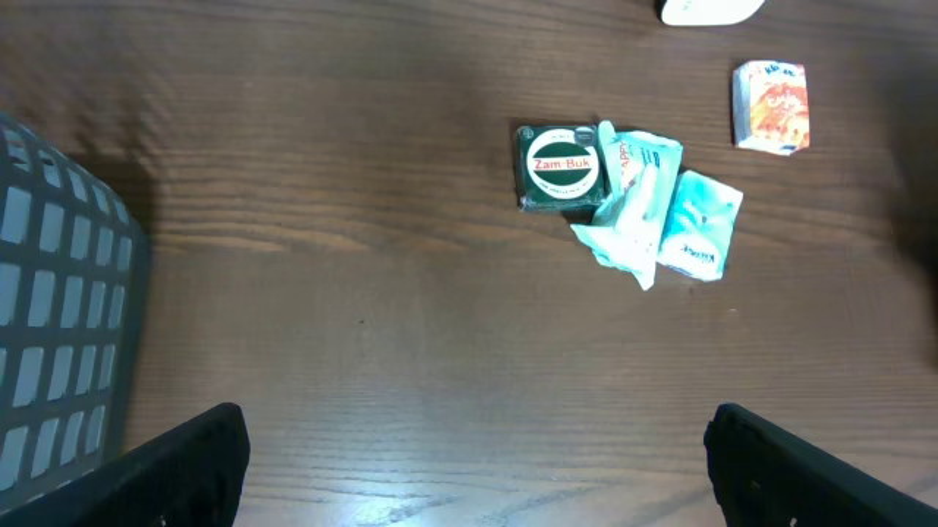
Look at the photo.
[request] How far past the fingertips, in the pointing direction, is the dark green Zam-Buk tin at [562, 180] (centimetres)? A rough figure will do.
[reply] 28
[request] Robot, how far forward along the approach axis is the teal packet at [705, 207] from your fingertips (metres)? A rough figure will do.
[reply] 0.28
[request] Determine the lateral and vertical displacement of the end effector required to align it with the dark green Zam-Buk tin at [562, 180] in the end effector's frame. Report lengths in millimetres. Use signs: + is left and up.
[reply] [-68, -29]
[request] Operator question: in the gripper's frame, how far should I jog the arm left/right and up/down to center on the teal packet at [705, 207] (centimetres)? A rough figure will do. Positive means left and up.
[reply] [-18, -5]
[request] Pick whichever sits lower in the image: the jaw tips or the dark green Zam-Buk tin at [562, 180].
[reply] the jaw tips
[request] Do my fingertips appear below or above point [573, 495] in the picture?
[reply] above
